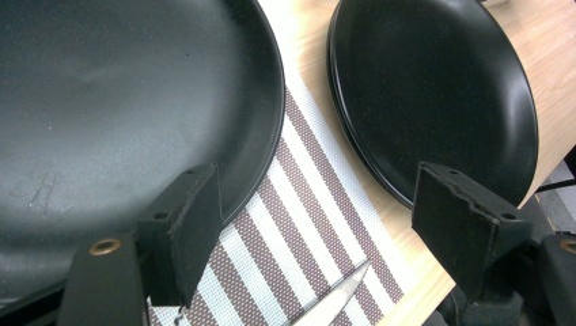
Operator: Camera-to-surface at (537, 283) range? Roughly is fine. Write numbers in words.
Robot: sixty-two millimetres
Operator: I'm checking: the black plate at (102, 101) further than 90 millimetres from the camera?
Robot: yep
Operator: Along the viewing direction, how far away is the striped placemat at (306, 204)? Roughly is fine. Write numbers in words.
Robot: one hundred ninety-five millimetres
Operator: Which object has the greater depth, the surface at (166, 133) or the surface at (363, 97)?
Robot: the surface at (363, 97)
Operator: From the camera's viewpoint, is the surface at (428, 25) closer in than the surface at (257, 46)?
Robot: nope
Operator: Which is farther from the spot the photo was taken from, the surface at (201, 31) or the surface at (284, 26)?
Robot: the surface at (284, 26)
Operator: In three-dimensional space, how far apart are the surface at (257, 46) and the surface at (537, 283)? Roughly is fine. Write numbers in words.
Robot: one hundred sixty-eight millimetres
